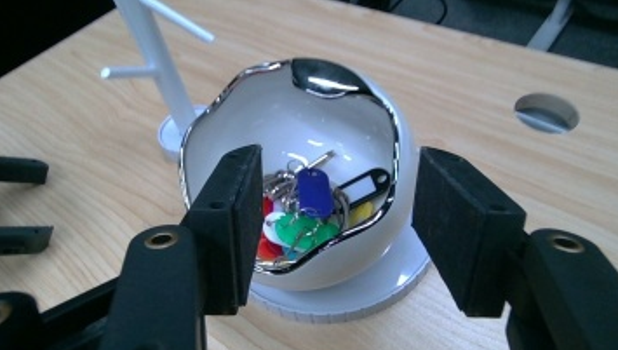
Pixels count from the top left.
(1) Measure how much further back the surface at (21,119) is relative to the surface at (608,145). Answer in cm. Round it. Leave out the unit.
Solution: 10
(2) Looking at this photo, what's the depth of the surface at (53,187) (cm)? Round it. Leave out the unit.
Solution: 33
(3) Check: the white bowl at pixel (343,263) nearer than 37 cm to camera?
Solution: Yes.
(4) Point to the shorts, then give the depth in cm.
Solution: Can't see any shorts.
